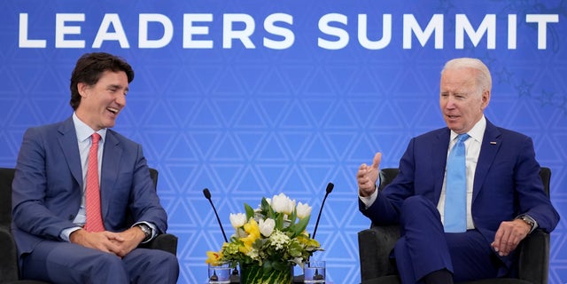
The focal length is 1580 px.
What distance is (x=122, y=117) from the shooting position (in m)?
9.81

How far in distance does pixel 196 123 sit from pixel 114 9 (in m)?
0.88

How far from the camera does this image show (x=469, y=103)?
7277mm

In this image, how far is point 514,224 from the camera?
6.42 metres

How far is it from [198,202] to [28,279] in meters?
3.30

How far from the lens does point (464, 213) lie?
23.3ft

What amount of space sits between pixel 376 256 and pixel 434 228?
1.78 feet

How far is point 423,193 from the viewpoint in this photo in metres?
7.32

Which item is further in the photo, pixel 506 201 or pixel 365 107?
pixel 365 107

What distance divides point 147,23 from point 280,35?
83 cm

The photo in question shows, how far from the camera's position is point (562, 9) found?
970 cm

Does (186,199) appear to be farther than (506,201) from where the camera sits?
Yes

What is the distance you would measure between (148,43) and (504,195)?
11.1ft

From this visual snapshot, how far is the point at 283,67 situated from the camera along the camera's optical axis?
32.1 ft

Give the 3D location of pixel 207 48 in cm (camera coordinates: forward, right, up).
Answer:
(977, -47, 58)

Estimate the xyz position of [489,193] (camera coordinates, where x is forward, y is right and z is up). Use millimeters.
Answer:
(7047, 920, -231)

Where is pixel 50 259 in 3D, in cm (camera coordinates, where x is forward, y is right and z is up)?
(638, -94, -47)

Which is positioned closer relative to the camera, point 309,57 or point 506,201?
point 506,201

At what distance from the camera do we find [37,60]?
991 cm

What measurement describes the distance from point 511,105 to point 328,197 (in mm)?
1260

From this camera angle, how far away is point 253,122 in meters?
9.77
